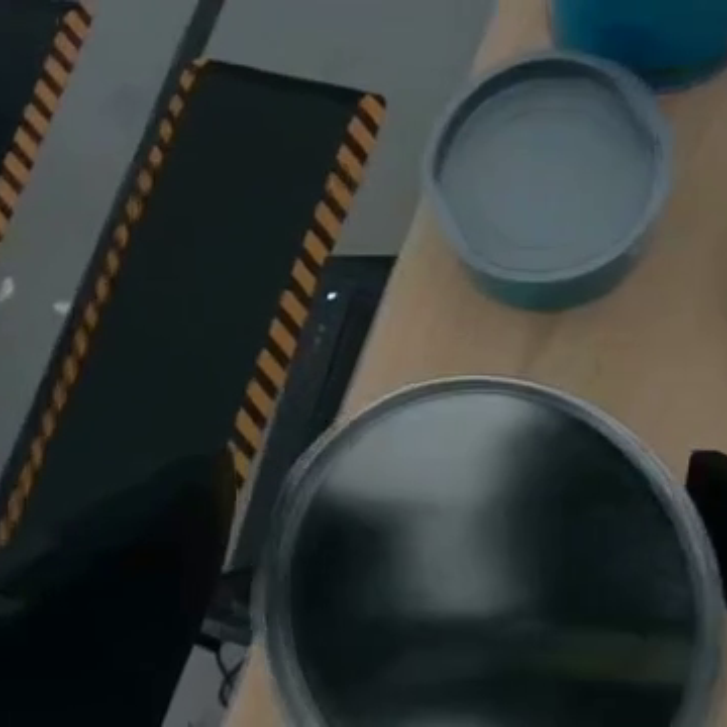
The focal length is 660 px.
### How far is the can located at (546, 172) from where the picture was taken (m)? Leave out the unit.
0.176

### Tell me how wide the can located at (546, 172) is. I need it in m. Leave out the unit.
0.064

